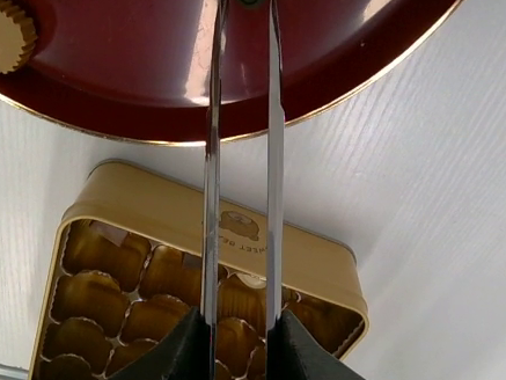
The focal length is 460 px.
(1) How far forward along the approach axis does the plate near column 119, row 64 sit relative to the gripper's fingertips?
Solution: ~135 mm
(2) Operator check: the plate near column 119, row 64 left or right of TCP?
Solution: left
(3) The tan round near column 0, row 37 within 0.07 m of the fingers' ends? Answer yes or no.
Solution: no
